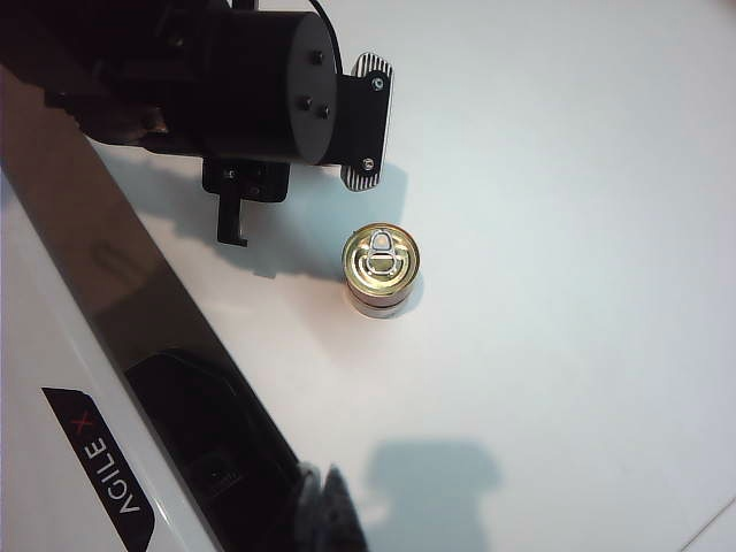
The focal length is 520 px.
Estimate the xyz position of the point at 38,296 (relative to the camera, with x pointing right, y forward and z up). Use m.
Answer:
(-0.267, 0.417, -0.017)

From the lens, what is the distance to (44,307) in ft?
1.36

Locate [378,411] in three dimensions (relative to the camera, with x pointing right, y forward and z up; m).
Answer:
(0.003, 0.401, -0.105)

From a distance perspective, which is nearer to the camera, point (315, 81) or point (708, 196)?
point (315, 81)

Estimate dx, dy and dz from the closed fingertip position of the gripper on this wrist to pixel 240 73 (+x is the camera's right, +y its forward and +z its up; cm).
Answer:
(-4.0, 9.7, 11.1)

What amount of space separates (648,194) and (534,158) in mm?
103

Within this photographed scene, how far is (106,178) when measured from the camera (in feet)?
1.47

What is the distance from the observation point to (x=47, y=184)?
44.8 cm

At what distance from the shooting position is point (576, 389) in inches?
16.16

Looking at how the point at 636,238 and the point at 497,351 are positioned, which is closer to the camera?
the point at 497,351

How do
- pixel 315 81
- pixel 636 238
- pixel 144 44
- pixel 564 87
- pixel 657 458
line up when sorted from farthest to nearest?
pixel 564 87
pixel 636 238
pixel 657 458
pixel 315 81
pixel 144 44

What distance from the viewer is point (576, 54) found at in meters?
0.50

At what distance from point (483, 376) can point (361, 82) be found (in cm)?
24.0

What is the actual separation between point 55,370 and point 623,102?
535mm

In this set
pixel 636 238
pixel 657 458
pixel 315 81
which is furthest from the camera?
pixel 636 238

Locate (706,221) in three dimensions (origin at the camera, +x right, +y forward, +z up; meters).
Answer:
(0.288, 0.456, 0.046)

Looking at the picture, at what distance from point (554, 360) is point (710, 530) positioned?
16.3cm

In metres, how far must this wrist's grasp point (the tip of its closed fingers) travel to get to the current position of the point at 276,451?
0.32

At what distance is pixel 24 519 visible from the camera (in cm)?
37.0

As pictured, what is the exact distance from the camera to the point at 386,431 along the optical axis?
1.301ft

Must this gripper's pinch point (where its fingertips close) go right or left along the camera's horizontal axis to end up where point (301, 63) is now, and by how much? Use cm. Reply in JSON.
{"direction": "left", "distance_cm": 1.9}

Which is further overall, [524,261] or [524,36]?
[524,36]

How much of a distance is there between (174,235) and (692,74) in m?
0.50

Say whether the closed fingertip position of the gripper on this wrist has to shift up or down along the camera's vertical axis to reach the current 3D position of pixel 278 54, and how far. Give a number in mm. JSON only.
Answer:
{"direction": "up", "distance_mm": 118}

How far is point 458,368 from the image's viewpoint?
0.41 metres

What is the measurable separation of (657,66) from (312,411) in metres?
0.45

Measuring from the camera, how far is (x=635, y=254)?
444 mm
